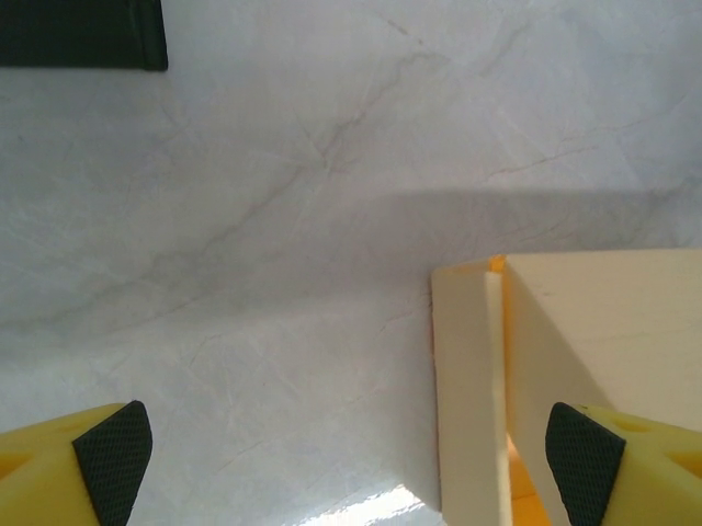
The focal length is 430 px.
<question>depth check: the point at (535, 389) vs the point at (419, 216), which is farther
A: the point at (535, 389)
B: the point at (419, 216)</question>
<answer>B</answer>
<question>What's the camera depth reading for the point at (368, 373)?
A: 572 millimeters
B: 380 millimeters
C: 168 millimeters
D: 252 millimeters</question>
<answer>C</answer>
<question>Which is farther away in this picture, the point at (633, 81) or the point at (282, 226)?
A: the point at (282, 226)
B: the point at (633, 81)</question>
<answer>B</answer>
<question>What is the depth value of the point at (23, 478)?
A: 161 millimeters
B: 98 millimeters
C: 60 millimeters</question>
<answer>C</answer>
<question>What depth would a depth sensor at the camera report for the point at (183, 407)?
A: 147 millimeters
B: 269 millimeters</question>
<answer>A</answer>
<question>So how far is the point at (368, 373) from the point at (282, 226)?
A: 65 millimeters
B: 107 millimeters
C: 40 millimeters</question>
<answer>A</answer>
